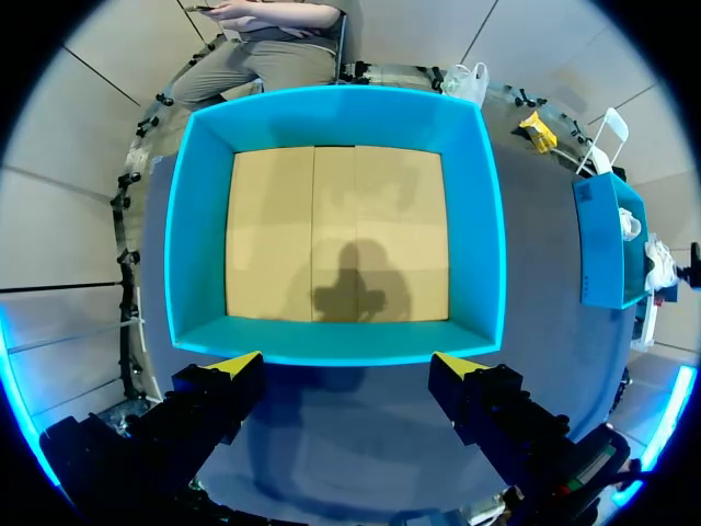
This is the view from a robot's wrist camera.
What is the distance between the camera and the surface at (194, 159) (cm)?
22.8 cm

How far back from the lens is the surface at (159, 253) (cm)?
34.2 cm

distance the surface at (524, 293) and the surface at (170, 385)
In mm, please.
749 mm

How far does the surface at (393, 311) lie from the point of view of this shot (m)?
0.339 m

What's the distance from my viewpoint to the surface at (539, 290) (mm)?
346 mm

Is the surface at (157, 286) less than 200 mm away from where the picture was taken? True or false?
False

